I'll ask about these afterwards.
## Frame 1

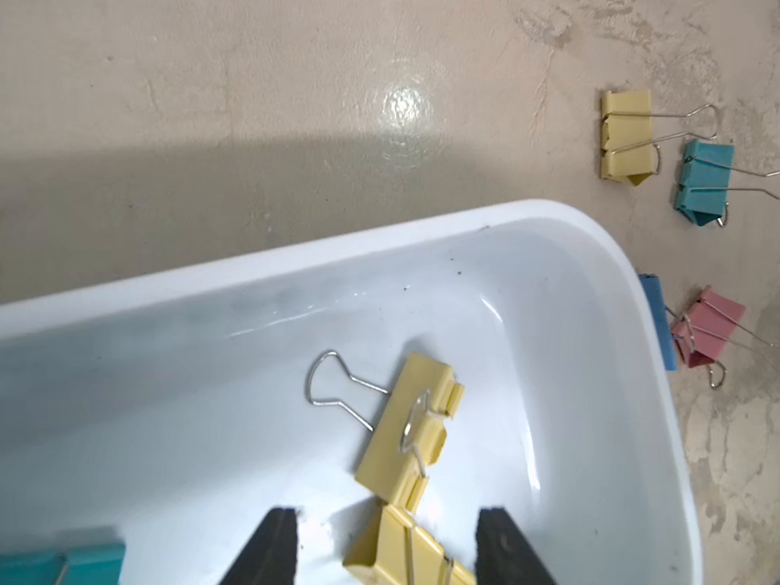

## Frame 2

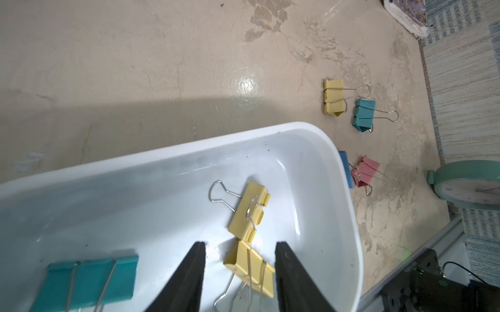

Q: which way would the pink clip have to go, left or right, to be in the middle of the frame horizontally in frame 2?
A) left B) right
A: A) left
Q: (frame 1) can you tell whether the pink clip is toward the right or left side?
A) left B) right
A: B) right
